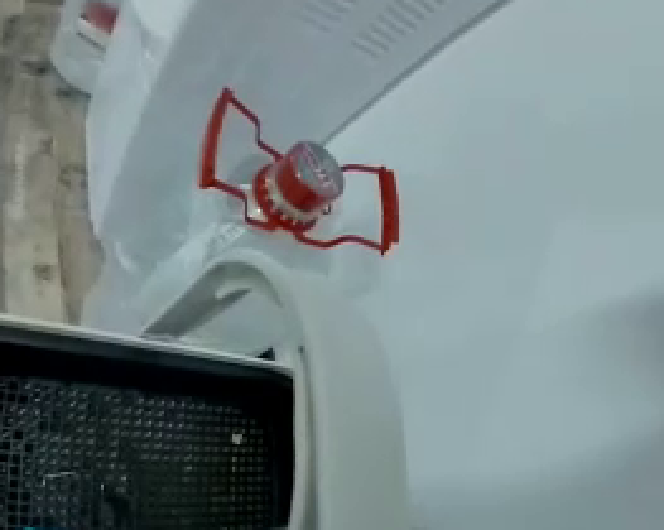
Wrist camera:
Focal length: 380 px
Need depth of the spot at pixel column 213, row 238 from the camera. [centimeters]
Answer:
35.5 centimeters, roughly.
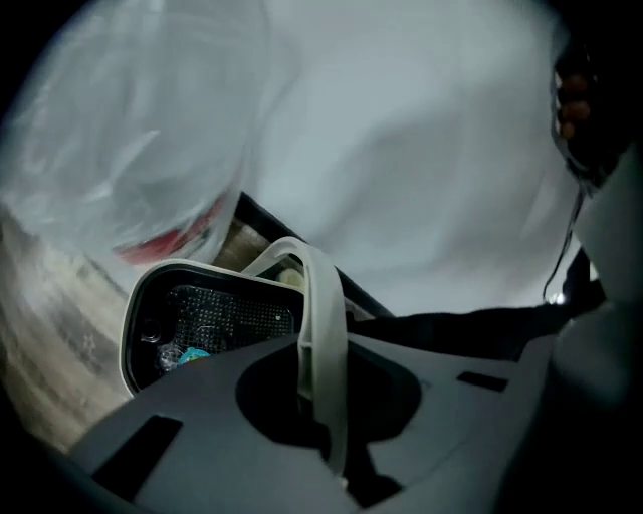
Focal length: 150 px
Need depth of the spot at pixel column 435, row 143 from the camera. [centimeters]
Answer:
16.4 centimeters, roughly.
